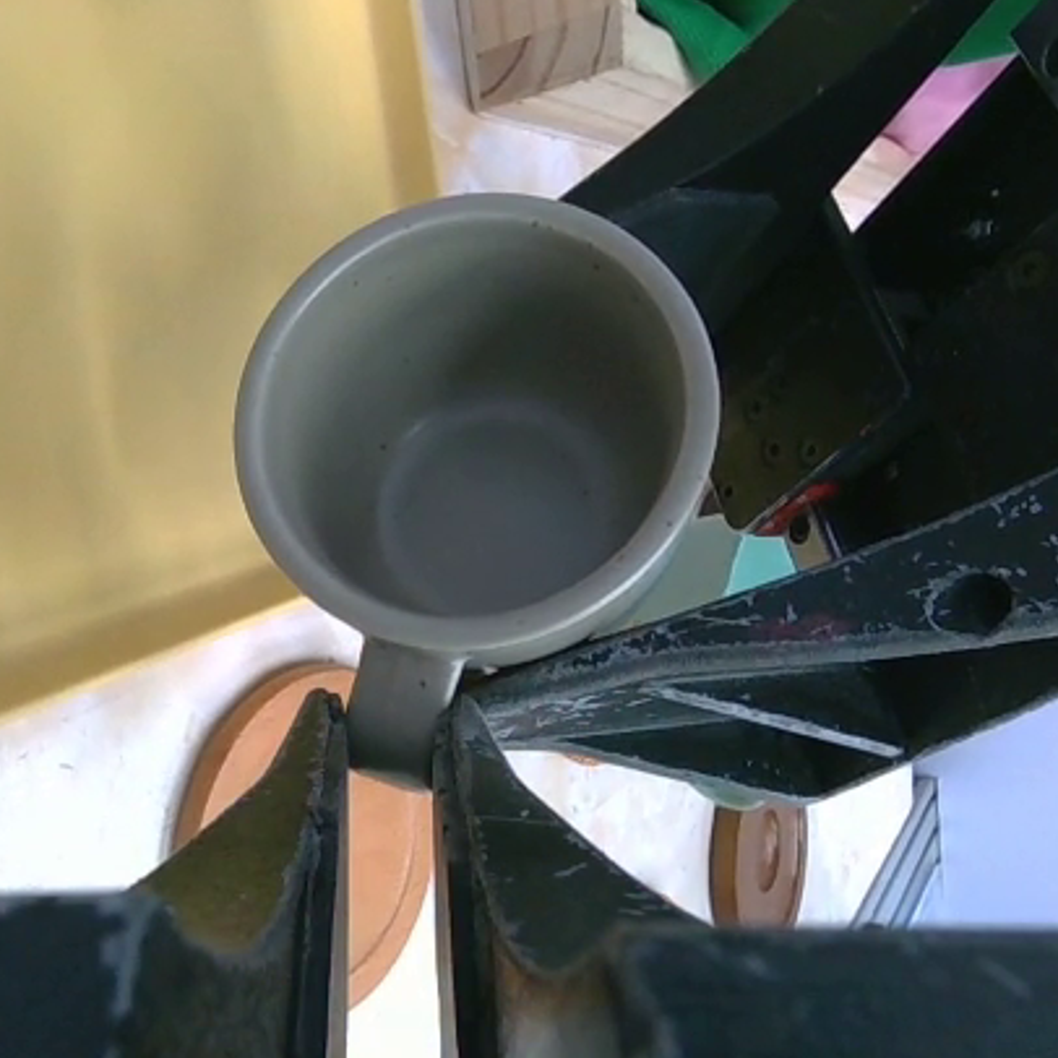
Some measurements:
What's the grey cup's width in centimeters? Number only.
7
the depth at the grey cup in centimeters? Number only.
17
